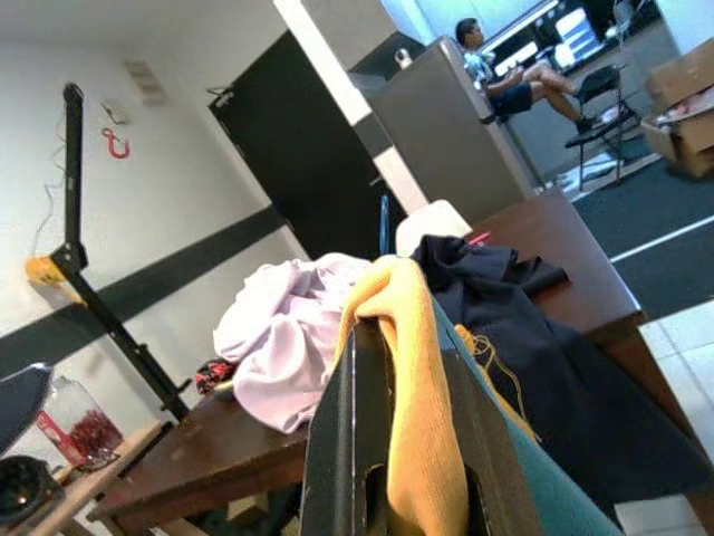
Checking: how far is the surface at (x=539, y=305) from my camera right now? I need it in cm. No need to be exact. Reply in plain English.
The surface at (x=539, y=305) lies at roughly 59 centimeters from the camera.

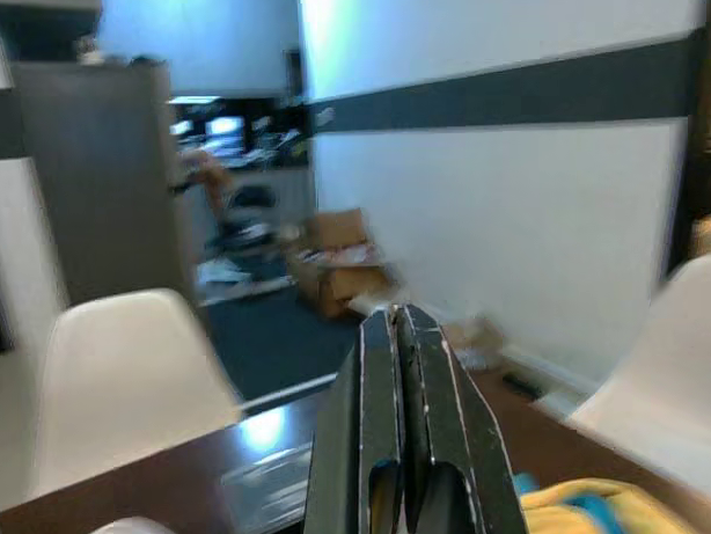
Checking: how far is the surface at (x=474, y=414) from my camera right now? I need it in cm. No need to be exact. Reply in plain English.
The surface at (x=474, y=414) lies at roughly 8 centimeters from the camera.

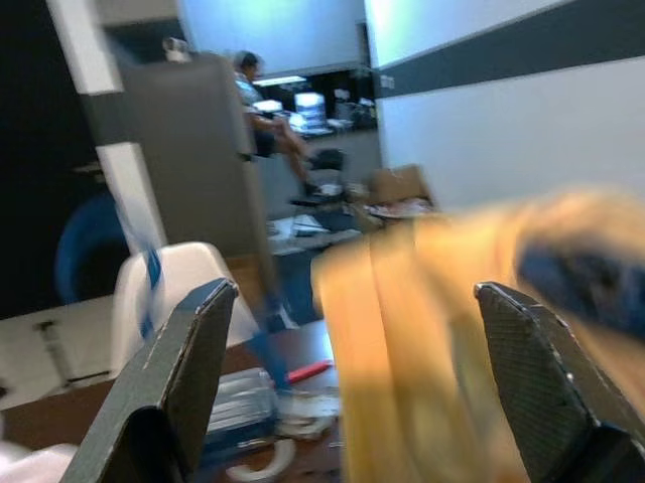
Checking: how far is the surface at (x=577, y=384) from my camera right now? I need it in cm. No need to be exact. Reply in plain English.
The surface at (x=577, y=384) lies at roughly 7 centimeters from the camera.

